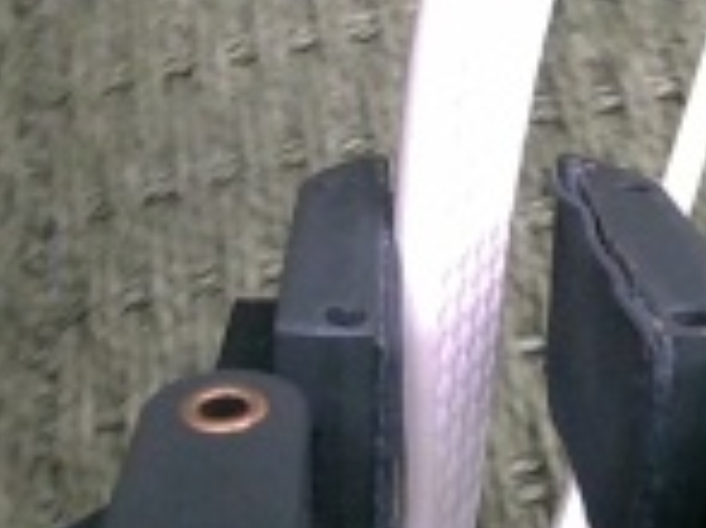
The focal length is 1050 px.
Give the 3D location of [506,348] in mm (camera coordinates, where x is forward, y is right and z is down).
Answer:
(196, 29, 15)

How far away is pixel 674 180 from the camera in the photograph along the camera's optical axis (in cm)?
20.5

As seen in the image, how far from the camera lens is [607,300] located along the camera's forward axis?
0.085 metres

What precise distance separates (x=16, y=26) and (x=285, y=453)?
16.6 centimetres

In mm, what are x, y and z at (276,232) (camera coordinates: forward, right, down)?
(203, -15, -6)

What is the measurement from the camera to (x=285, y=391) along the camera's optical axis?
7.2 cm

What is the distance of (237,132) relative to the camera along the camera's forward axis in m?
0.210

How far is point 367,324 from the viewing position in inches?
2.94

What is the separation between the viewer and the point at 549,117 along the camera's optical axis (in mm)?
211

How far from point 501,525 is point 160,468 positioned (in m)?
0.131

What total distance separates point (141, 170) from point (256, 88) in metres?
0.029

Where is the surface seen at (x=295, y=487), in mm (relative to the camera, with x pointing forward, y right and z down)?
(63, -3, 13)

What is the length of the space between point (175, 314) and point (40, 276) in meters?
0.027

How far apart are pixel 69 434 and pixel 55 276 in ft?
0.100

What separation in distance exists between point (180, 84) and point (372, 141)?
42 mm

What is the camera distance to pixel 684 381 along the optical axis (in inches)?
2.92

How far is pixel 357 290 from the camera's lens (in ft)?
0.255

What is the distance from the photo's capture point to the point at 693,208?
0.672 feet
